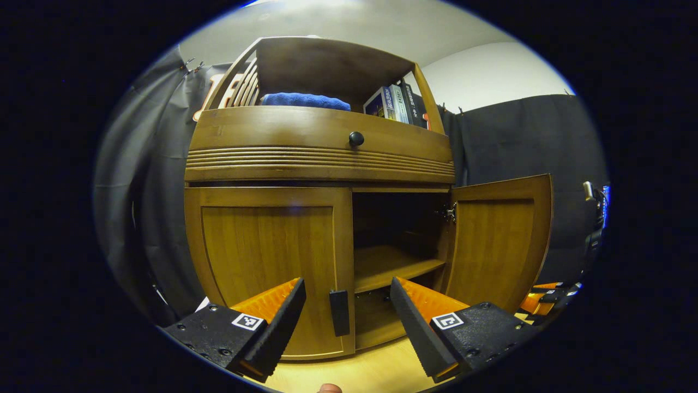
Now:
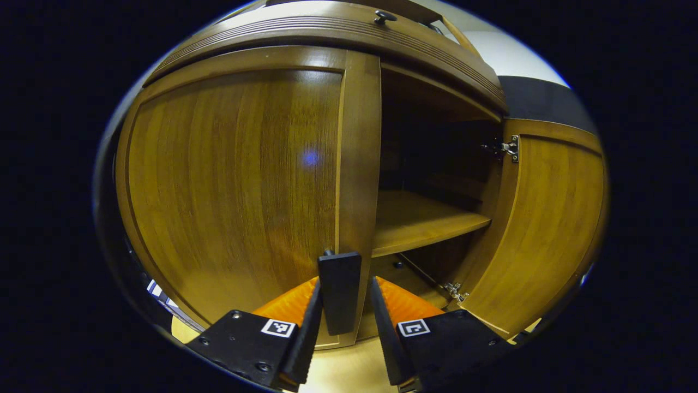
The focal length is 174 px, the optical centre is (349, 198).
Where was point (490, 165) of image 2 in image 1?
[442, 224]
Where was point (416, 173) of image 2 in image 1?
[393, 230]
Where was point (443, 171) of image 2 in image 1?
[411, 229]
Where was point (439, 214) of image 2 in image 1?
[403, 263]
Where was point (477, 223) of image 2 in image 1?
[430, 267]
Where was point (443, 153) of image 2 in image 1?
[410, 215]
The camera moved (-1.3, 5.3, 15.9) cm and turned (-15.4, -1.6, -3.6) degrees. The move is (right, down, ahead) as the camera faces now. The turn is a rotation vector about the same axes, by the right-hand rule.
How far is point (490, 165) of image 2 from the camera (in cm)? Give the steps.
In image 1: (442, 224)
Lens distortion: too large to triangulate
Estimated depth ≈ 23.5 cm
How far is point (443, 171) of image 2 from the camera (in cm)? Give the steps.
In image 1: (411, 229)
Lens distortion: too large to triangulate
Estimated depth ≈ 35.5 cm
